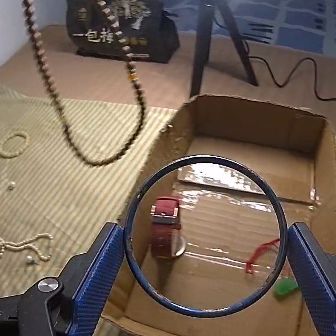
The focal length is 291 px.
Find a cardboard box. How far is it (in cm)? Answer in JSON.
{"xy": [327, 168], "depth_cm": 28.0}
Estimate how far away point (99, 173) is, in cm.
34.3
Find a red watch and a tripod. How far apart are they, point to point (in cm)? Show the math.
Red watch: pixel (163, 228), depth ≈ 22.8 cm
Tripod: pixel (204, 14), depth ≈ 37.3 cm
Offset in the image plane ≈ 25.5 cm
Depth offset = 37.3 - 22.8 = 14.5 cm
Straight-line distance = sqrt(offset in the image plane^2 + depth offset^2) = sqrt(25.5^2 + 14.5^2) = 29.3 cm
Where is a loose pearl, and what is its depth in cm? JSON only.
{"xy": [11, 186], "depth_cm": 33.1}
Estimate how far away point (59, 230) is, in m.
0.288
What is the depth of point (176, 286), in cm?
24.2
